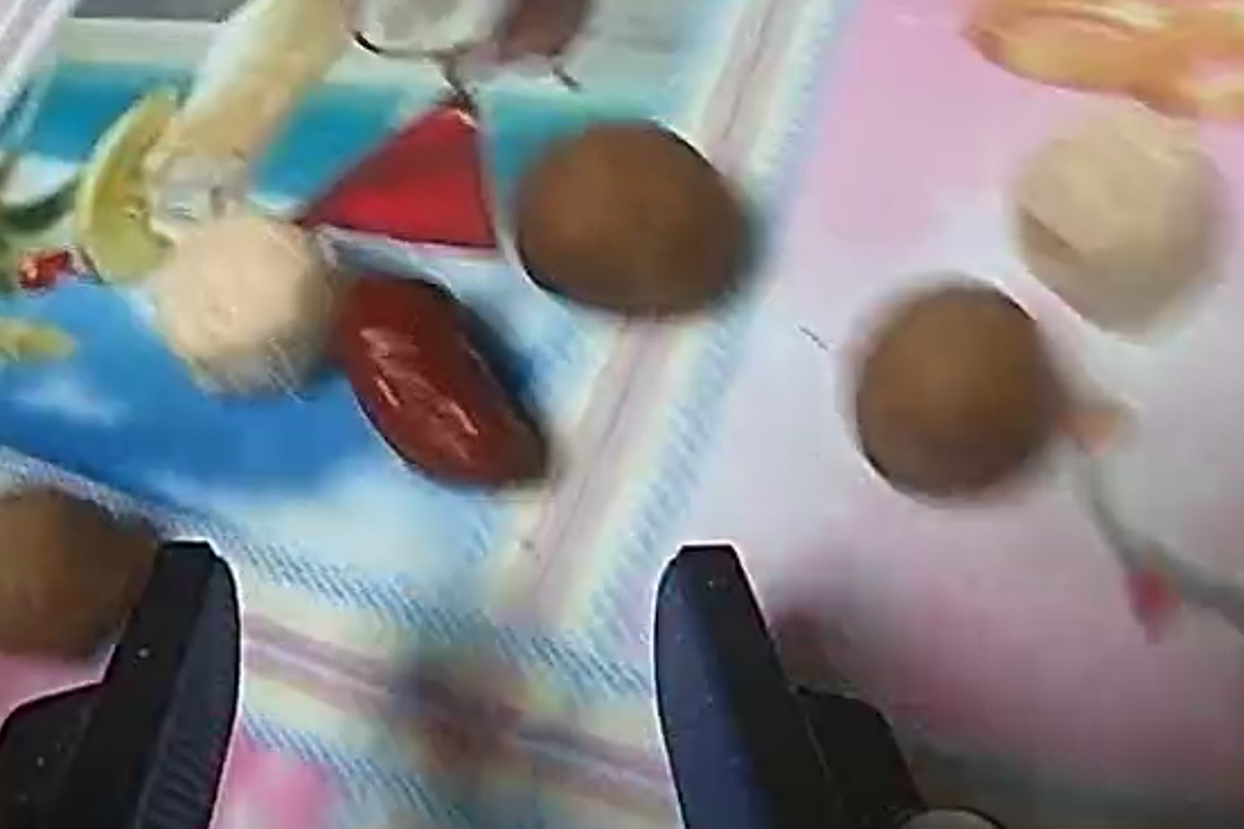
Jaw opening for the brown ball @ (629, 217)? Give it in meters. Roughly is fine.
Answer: 0.03 m
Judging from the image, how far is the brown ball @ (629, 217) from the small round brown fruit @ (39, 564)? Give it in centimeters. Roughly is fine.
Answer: 8 cm
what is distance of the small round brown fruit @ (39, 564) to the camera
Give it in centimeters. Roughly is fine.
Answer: 15 cm
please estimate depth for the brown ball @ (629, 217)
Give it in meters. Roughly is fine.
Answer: 0.15 m
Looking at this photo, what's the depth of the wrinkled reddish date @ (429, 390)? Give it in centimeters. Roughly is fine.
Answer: 15 cm
